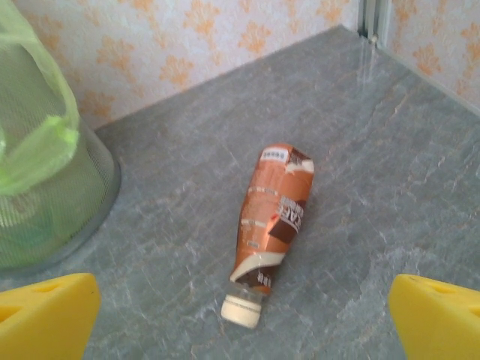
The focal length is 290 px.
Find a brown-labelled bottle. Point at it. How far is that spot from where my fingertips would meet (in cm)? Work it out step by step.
Where the fingertips would meet: at (244, 287), depth: about 9.3 cm
Brown-labelled bottle: at (271, 214), depth: about 25.5 cm
Ahead = object depth - fingertip depth = 25.5 - 9.3 = 16.2 cm
Right of the fingertips: about 2.5 cm
Down from the fingertips: about -0.3 cm
Distance = sqrt(ahead^2 + right^2 + down^2) = sqrt(16.2^2 + 2.5^2 + (-0.3)^2) = 16.4 cm
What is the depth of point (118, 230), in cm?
35.7
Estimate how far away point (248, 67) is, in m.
0.503
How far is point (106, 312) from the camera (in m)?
0.296
